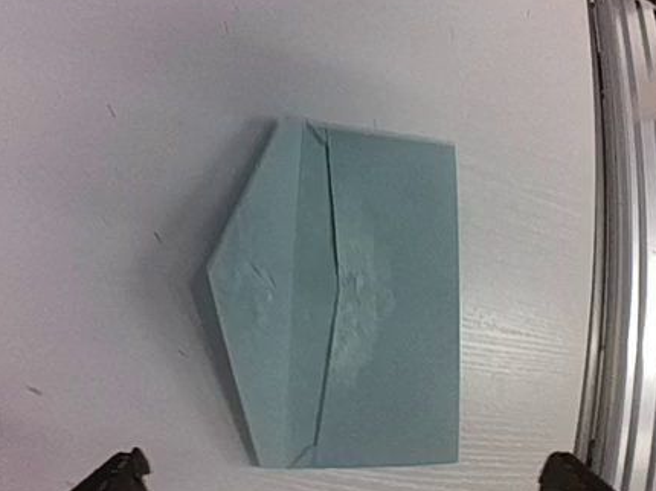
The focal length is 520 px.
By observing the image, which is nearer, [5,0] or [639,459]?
[5,0]

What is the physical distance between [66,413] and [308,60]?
282 mm

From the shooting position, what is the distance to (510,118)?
15.16 inches

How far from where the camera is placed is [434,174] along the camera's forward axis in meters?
0.355

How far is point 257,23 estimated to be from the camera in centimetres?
35.0

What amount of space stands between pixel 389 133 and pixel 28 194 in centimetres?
24.5

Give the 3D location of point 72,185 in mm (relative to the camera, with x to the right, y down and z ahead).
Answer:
(-159, -36, 296)

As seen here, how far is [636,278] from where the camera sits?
1.217 feet

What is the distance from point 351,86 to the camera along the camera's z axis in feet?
1.168

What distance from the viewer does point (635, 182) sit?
39.2 cm

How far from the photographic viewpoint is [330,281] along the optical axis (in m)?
0.322

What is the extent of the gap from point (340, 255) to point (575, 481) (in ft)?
0.832

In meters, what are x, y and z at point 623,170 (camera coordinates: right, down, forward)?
(0.256, -0.064, 0.399)

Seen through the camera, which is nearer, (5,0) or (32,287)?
(32,287)

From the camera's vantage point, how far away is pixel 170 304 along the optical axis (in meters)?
0.296

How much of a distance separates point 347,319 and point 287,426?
7.5cm

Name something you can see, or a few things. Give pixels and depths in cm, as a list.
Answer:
- envelope (385, 305): 32.6 cm
- aluminium rail (636, 246): 37.8 cm
